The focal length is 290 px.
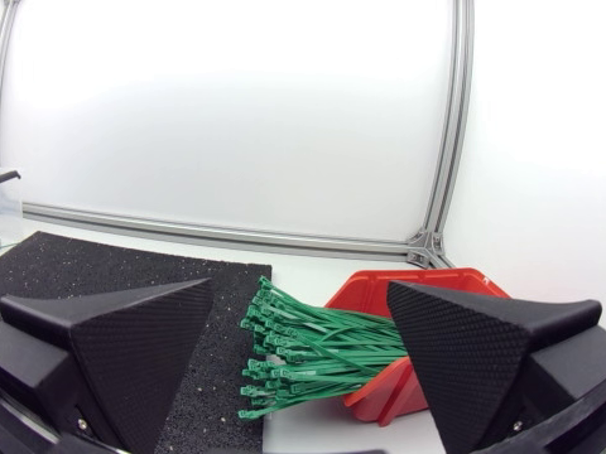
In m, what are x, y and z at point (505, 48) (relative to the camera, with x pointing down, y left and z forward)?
(-0.336, -0.391, 0.366)

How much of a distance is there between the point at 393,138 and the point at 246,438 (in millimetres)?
601

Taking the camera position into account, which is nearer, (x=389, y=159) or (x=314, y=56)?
(x=314, y=56)

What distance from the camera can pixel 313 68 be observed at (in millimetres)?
526

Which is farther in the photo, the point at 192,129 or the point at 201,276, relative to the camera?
the point at 192,129

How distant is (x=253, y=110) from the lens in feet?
1.809

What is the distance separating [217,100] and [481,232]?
597 mm

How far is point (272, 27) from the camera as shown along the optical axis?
0.483 meters

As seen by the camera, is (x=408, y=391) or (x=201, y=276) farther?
(x=201, y=276)

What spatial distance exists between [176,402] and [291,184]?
48.2cm

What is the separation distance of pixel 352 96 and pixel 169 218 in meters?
0.495

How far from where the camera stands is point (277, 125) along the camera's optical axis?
1.860 ft

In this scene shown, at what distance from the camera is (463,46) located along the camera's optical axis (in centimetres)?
47.3

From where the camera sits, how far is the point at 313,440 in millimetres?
230

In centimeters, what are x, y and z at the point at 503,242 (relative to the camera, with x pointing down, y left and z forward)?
(3.2, -35.2, 41.7)

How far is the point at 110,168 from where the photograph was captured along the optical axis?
1.869 ft

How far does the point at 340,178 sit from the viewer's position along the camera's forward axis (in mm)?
617
